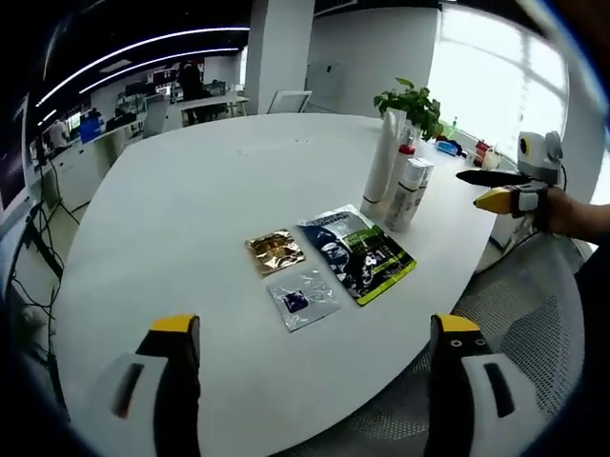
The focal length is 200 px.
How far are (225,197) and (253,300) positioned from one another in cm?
21.7

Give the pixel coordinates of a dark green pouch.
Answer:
(356, 252)

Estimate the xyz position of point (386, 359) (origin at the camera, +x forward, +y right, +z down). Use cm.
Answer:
(16.5, 8.0, 13.7)

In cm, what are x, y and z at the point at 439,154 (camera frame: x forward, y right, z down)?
(87.1, 70.6, -39.6)

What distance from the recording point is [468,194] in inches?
20.51

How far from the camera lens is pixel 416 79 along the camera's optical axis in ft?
5.668

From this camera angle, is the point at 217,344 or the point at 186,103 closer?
the point at 217,344

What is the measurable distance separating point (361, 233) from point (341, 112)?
3.176 m

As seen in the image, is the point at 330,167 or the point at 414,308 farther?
the point at 330,167

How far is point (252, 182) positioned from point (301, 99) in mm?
1223

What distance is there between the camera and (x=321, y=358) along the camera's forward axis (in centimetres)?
16.5

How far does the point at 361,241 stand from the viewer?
0.949ft

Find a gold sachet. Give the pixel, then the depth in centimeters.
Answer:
(274, 251), 26.4 centimeters

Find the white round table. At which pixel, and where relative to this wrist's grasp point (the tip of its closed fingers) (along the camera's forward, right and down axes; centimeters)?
(191,190), offset (23.3, -24.0, -12.6)

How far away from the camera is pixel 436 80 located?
5.157 ft

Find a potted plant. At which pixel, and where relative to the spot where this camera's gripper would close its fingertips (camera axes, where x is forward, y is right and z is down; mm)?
(411,95), offset (608, 499, -695)

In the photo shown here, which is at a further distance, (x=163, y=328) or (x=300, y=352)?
(x=300, y=352)

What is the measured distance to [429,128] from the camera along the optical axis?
777 millimetres

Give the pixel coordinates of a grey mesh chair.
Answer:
[515, 324]

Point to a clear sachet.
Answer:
[301,298]

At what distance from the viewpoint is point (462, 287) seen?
0.783 feet

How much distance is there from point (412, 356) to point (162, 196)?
0.497 metres

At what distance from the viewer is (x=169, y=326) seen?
0.074 meters
